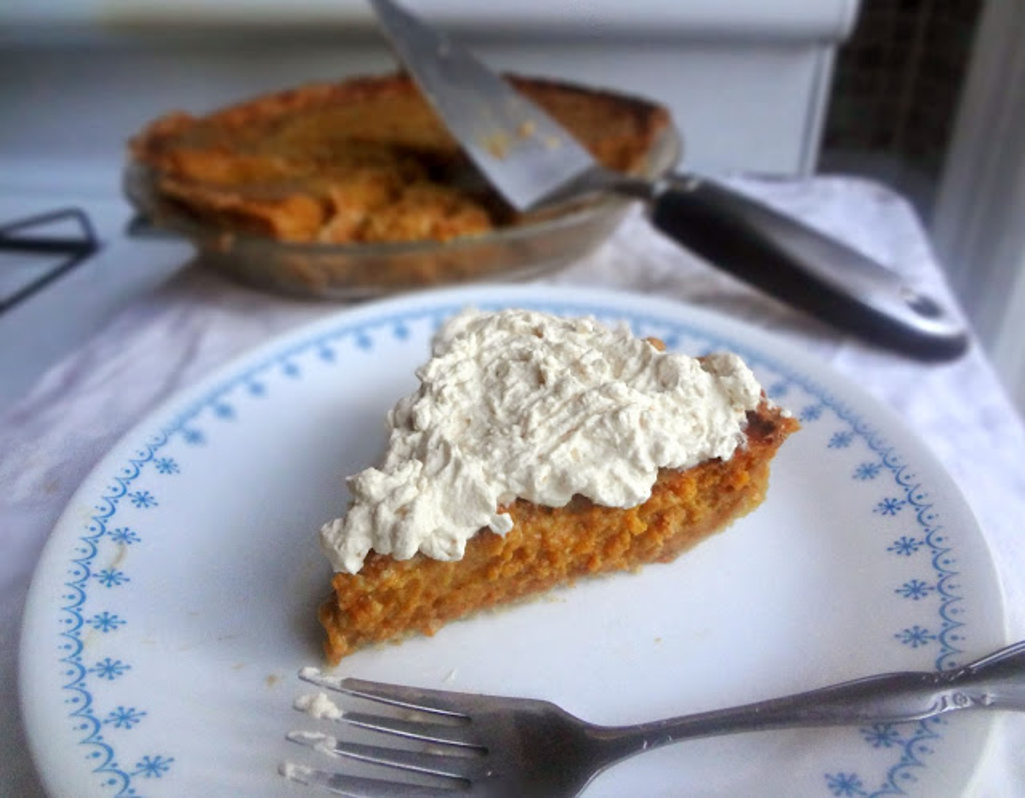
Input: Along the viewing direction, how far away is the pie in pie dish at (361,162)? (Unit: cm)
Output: 48.1cm
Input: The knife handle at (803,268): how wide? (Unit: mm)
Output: 26mm
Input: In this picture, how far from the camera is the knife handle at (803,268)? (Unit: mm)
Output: 418mm
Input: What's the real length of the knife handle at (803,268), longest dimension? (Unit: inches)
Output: 4.7in
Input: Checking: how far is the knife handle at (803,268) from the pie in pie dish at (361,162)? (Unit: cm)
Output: 17.7cm
